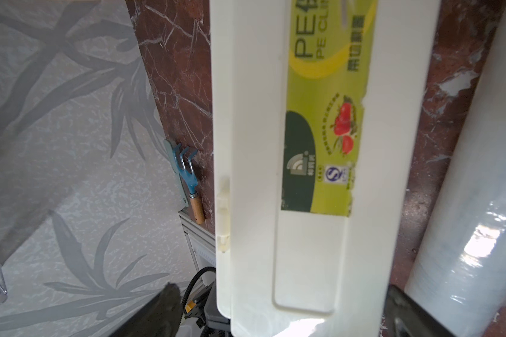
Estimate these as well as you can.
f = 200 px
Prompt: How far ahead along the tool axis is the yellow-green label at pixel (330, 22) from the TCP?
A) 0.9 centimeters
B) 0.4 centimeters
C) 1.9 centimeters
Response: C

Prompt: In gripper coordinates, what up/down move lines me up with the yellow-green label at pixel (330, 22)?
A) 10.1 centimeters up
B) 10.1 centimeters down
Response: A

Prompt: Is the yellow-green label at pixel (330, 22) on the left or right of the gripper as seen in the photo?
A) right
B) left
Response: A

